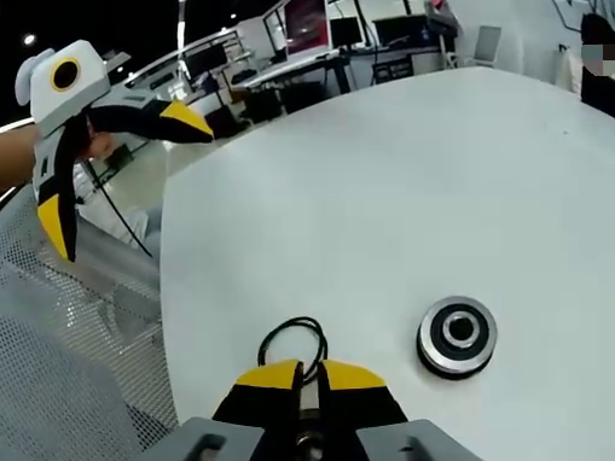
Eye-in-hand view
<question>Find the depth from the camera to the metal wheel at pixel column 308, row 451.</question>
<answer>7.9 cm</answer>
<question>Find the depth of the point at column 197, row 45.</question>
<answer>356.7 cm</answer>
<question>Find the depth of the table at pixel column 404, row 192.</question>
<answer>21.9 cm</answer>
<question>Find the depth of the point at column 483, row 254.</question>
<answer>14.6 cm</answer>
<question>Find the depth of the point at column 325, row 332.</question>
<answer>14.2 cm</answer>
